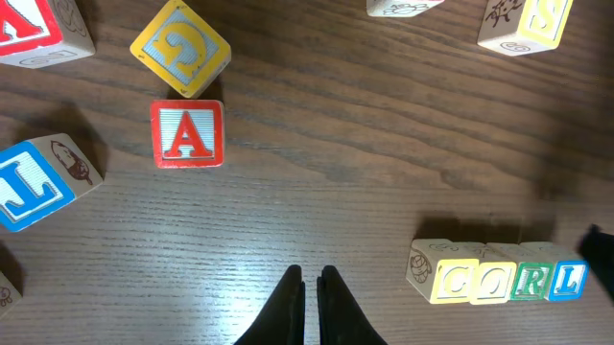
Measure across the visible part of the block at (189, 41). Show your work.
Actual size ≈ 3.0 cm
Edges: (160, 76), (206, 23)
Size in the image = sqrt((206 - 160)^2 + (76 - 23)^2) = 70 px
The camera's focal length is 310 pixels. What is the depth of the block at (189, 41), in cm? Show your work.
Depth = focal length * actual size / size in the image = 310 * 3.0 / 70 = 13.3 cm
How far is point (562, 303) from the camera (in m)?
0.264
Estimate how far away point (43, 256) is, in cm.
16.3
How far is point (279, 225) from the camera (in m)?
0.190
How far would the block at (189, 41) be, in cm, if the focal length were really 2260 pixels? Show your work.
Depth = focal length * actual size / size in the image = 2260 * 3.0 / 70 = 96.9 cm
